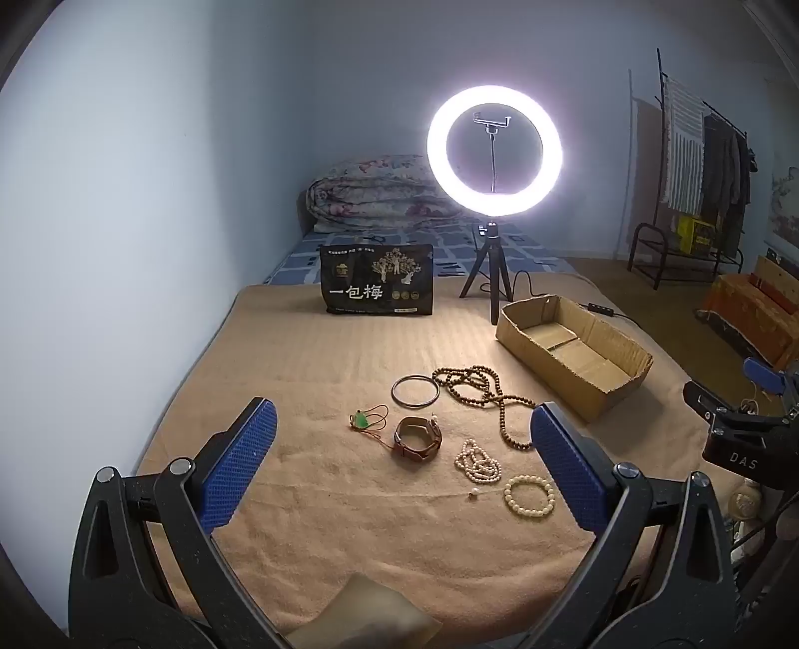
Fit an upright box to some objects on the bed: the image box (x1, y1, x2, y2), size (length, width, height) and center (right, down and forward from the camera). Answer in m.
brown leather watch: [393, 415, 442, 462], [0.061, 0.057, 0.018], [0.023, 0.143, 0.363] m

